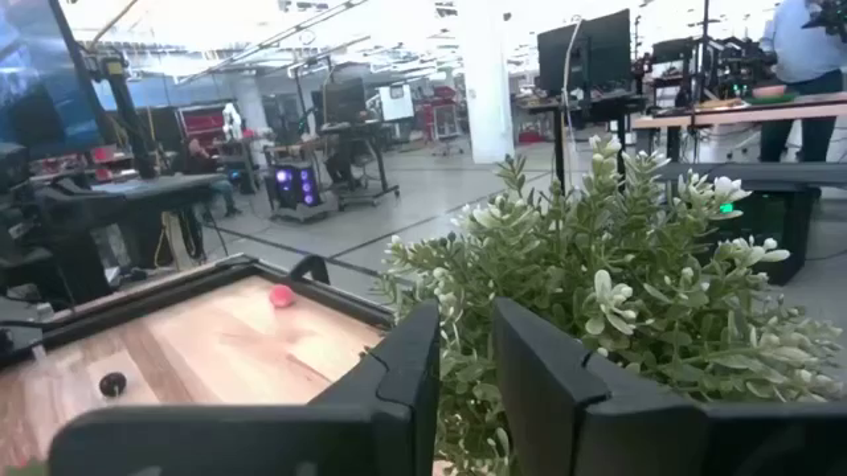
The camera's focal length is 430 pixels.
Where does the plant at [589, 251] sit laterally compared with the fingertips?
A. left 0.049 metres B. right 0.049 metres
B
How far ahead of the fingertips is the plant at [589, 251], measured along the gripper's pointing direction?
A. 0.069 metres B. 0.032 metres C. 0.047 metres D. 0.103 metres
C
